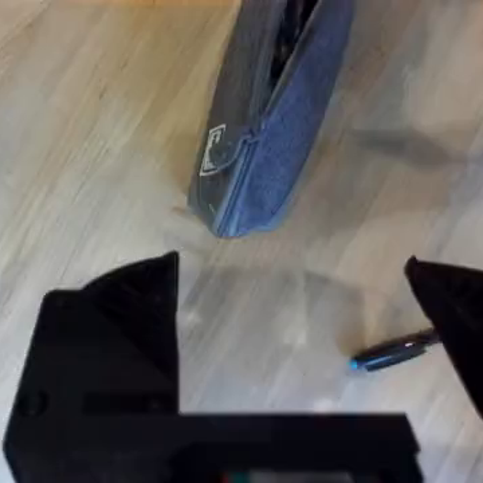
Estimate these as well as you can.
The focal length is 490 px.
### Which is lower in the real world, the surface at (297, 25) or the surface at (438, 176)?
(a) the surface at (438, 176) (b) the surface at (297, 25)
(a) the surface at (438, 176)

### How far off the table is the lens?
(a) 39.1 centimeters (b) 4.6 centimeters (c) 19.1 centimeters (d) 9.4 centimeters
(a) 39.1 centimeters

